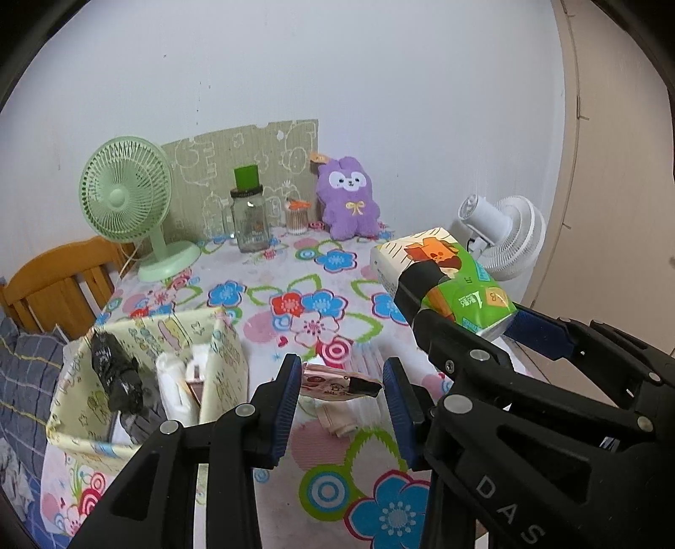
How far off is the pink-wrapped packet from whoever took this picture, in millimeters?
The picture puts the pink-wrapped packet at a depth of 120 mm.
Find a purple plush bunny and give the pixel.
(350,203)
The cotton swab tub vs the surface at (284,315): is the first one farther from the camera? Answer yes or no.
Yes.
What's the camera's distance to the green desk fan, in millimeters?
The green desk fan appears at a camera distance of 335 mm.
